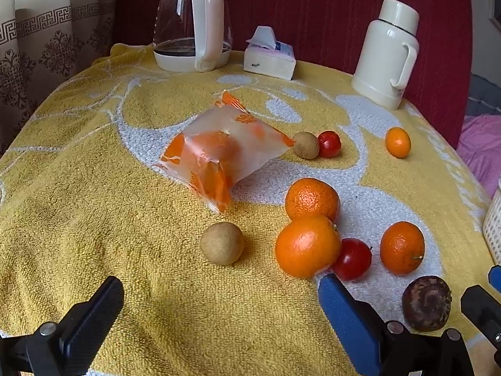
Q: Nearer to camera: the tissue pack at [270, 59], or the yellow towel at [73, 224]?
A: the yellow towel
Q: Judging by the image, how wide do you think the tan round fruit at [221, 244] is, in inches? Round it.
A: ~1 inch
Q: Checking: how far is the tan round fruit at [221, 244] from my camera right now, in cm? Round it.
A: ~14 centimetres
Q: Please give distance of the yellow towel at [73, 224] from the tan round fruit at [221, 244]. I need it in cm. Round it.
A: ~11 centimetres
